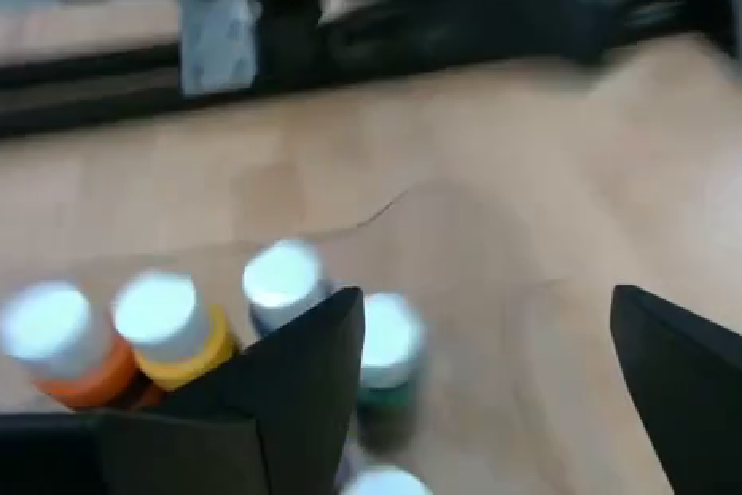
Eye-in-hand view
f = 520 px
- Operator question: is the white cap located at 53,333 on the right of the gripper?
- No
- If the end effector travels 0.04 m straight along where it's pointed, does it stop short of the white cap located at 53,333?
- Yes
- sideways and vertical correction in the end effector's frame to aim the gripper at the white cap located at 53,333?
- 0.140 m left, then 0.041 m down
